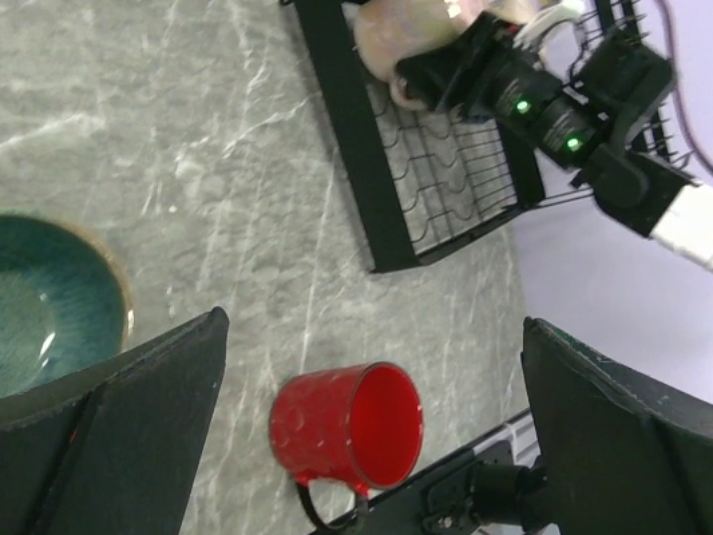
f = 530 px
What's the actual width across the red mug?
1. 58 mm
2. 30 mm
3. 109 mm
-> 3
